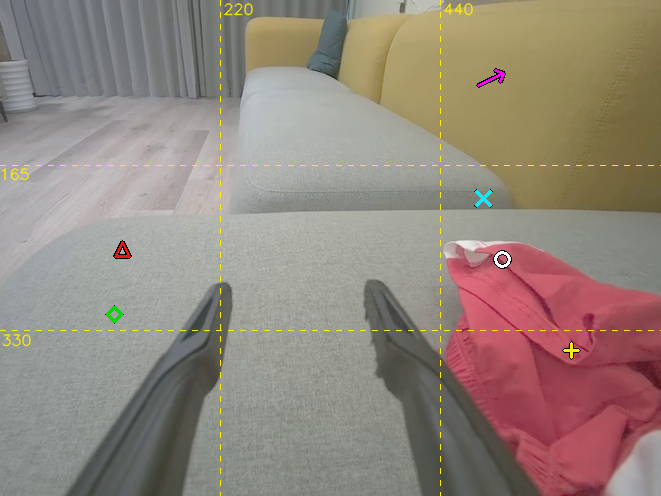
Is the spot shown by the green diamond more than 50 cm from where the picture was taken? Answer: no
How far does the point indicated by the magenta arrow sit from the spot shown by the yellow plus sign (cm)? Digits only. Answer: 80.6
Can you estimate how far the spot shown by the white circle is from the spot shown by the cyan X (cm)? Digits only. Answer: 49.9
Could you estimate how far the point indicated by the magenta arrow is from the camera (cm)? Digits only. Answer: 81.2
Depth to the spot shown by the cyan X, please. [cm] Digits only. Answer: 70.3
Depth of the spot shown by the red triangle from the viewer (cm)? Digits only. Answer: 34.4
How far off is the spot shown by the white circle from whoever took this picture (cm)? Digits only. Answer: 25.0
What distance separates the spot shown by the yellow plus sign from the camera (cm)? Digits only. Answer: 20.0
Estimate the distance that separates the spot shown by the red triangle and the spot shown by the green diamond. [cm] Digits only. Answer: 11.3
